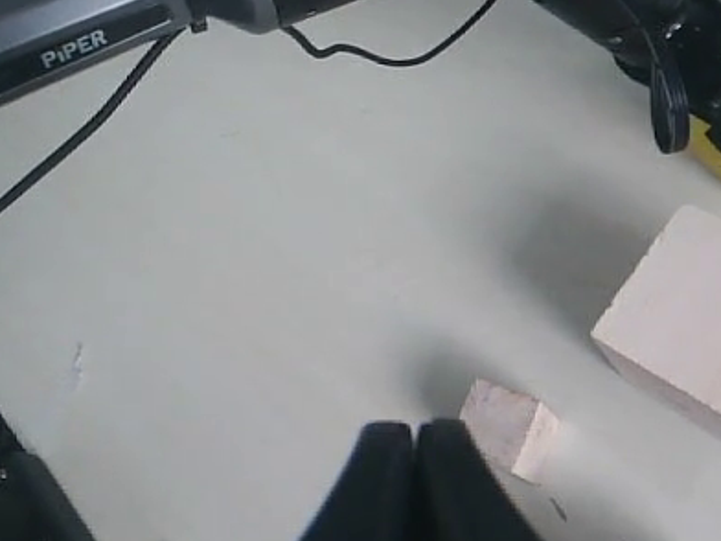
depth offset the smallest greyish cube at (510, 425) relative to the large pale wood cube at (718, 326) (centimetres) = 7.2
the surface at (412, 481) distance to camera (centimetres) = 10.0
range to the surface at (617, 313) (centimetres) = 42.9
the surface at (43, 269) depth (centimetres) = 75.1
